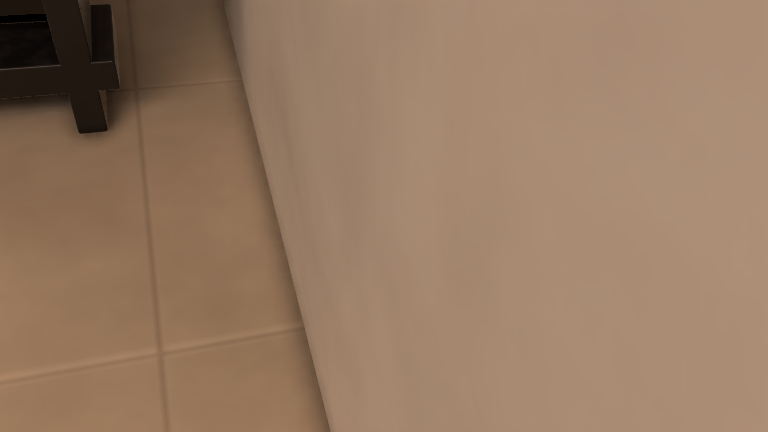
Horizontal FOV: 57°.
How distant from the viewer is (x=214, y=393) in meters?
0.95

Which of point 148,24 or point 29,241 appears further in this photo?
point 148,24

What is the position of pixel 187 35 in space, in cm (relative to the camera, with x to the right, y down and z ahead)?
(-41.5, -38.1, 149.3)

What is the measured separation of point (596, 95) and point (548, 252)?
2.90 inches

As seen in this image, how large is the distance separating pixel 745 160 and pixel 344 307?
1.839 ft

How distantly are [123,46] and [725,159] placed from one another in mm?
1440

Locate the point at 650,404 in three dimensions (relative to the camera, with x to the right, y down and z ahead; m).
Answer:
(0.089, 0.063, 0.235)

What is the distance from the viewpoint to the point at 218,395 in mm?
945

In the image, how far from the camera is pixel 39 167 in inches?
46.90

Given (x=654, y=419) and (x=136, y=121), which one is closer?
(x=654, y=419)

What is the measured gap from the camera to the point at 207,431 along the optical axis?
90.9 centimetres

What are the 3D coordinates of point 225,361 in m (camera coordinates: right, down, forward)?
(-0.220, 0.202, 0.980)

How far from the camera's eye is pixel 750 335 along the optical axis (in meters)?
0.19

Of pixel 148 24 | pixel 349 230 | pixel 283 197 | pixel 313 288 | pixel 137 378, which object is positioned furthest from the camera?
pixel 148 24

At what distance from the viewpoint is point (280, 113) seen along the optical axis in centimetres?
96.1

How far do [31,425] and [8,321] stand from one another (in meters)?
0.17

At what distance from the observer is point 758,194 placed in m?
0.18

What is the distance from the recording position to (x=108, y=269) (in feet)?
3.49

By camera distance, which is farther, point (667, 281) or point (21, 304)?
point (21, 304)

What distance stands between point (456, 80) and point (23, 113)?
115.5 centimetres

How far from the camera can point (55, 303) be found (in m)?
1.01

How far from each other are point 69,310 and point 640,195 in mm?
958

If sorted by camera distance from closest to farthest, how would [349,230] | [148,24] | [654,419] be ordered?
[654,419] < [349,230] < [148,24]
